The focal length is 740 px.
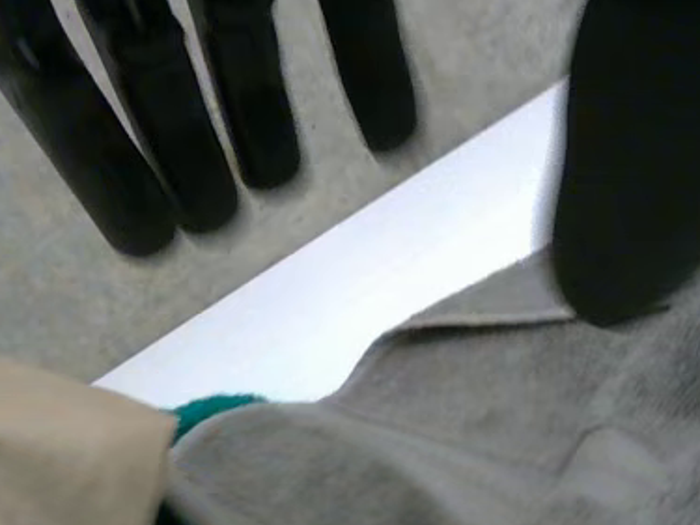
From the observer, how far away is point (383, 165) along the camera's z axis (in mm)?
687

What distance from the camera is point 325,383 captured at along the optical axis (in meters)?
0.462

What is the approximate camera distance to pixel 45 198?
584mm

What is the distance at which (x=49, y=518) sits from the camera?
0.214 m

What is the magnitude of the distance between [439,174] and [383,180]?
5.4 cm

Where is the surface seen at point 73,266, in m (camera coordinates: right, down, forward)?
(-0.228, 0.003, 0.601)

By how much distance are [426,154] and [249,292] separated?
21.6 centimetres

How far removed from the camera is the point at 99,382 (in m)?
0.619

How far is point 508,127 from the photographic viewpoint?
26.97 inches

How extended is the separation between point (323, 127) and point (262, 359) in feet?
0.776

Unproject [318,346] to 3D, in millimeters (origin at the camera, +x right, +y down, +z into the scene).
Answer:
(-22, 58, 504)

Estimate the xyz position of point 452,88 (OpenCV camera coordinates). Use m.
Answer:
(0.097, -0.163, 0.699)

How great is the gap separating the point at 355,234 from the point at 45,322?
0.270 meters

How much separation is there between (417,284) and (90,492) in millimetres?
325

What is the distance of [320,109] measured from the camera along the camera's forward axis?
2.148ft

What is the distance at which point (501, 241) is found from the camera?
0.515 m

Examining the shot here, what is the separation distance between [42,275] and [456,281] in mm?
338

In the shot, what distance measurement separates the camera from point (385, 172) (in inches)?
27.11
